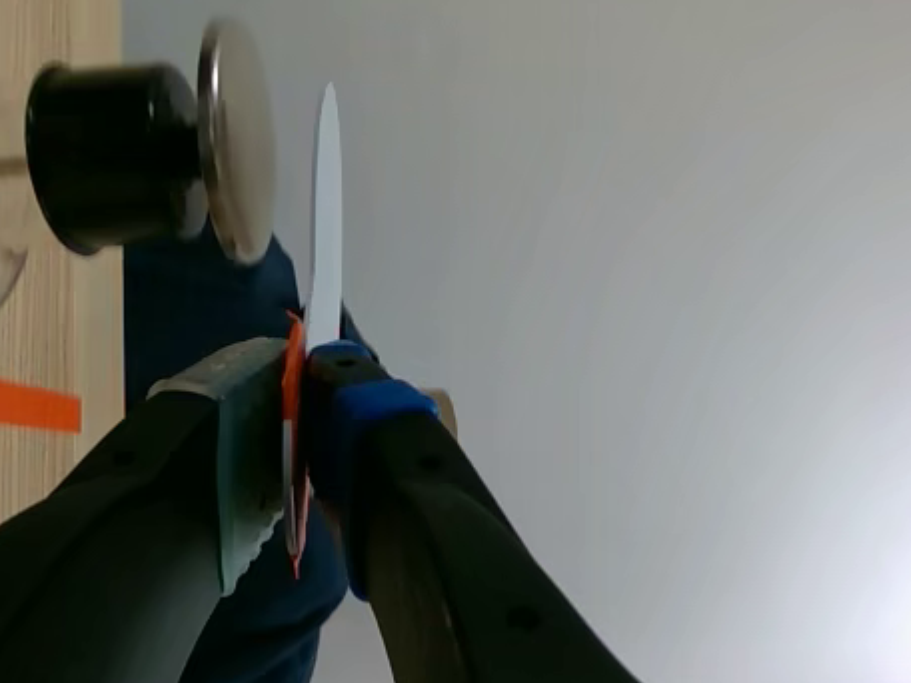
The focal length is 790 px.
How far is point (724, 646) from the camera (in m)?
1.445
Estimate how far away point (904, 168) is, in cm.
90.2
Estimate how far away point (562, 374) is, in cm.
107.5
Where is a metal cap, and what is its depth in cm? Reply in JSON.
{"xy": [234, 116], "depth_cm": 14.0}
